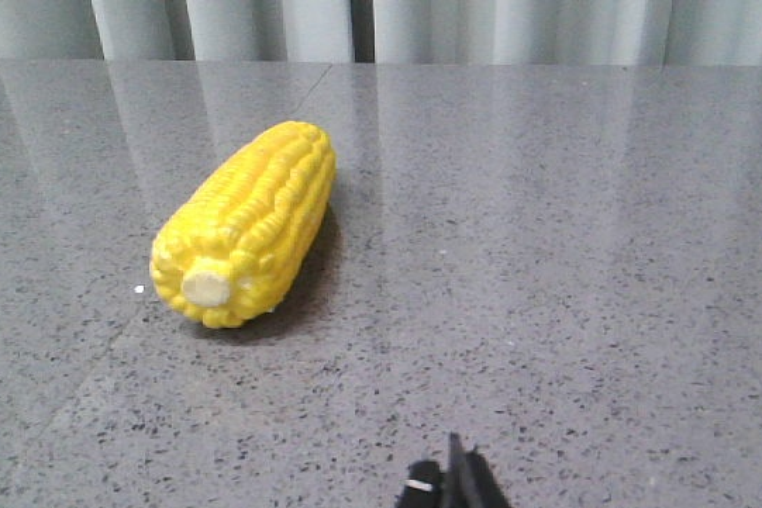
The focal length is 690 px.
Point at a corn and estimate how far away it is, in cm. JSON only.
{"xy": [250, 220], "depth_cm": 24.8}
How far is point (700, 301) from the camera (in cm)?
28.6
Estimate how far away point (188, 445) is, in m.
0.21
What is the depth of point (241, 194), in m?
0.26
